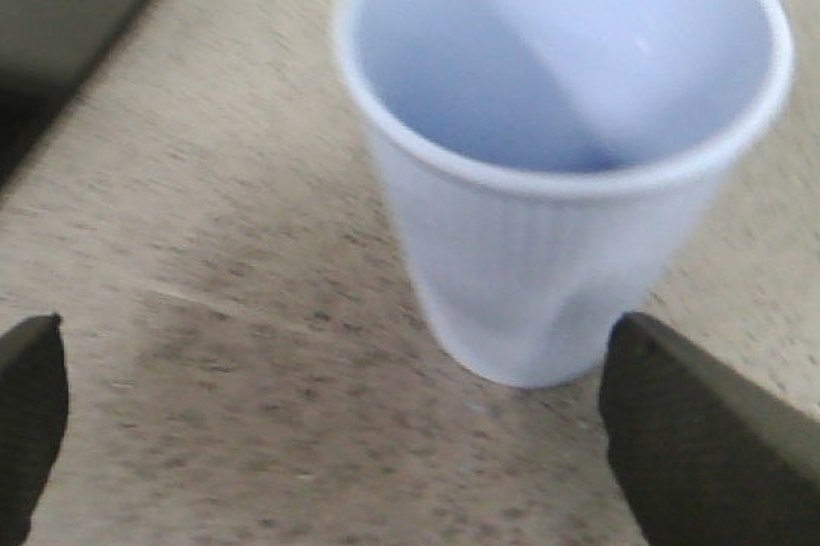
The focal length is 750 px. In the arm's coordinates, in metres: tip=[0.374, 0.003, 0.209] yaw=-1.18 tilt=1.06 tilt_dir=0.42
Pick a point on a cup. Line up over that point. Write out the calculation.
Cup: pixel (565, 61)
Where the gripper would land: (374, 535)
Error right in the image ≈ 0.053 m
Error up in the image ≈ 0.090 m
Image right, in the arm's axes = (cos(yaw), sin(yaw)) = (cos(-1.18), sin(-1.18)) = (0.381, -0.925)
Image up, in the arm's axes = (-sin(yaw), cos(yaw)) = (0.925, 0.381)
Move = error right · image right + error up · image up = 0.053 · (0.381, -0.925) + 0.090 · (0.925, 0.381) = (0.103, -0.015) m
New position = tip + move = (0.374, 0.003) + (0.103, -0.015) = (0.477, -0.012) m
Distance to move = √(0.103² + (-0.015)²) = 0.104 m
Lined up before the move (within 0.02 m)? 0.104 ≥ 0.02, so no
